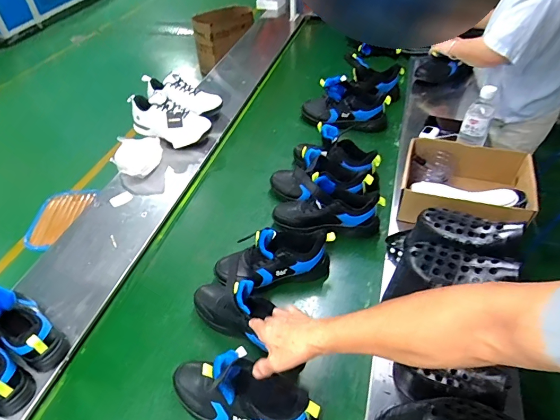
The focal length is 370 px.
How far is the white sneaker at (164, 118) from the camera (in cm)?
123.2
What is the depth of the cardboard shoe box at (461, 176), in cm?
88.0
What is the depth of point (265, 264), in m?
0.785
